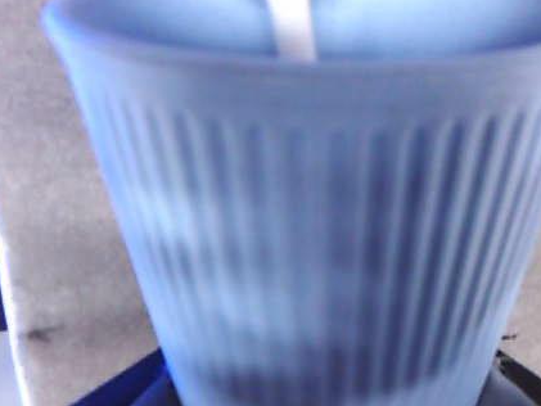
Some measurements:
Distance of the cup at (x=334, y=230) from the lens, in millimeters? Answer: It's 64 mm away.
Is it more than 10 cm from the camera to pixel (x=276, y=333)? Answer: No
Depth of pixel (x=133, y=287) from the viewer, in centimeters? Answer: Approximately 19.1 cm.
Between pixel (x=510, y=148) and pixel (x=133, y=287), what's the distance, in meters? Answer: About 0.151 m.
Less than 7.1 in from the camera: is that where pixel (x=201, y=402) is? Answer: Yes
